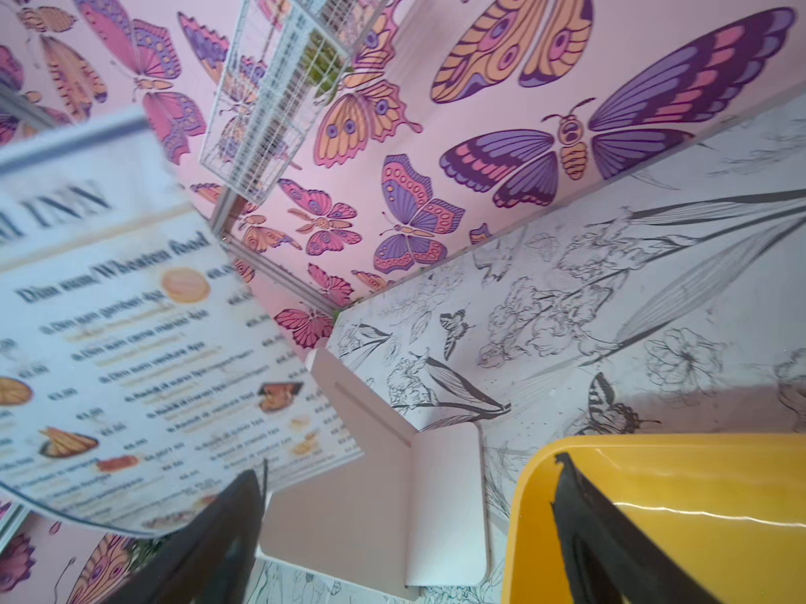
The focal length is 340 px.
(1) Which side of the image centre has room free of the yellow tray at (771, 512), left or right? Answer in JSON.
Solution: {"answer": "left"}
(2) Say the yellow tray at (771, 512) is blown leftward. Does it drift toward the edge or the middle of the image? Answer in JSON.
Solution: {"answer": "the middle"}
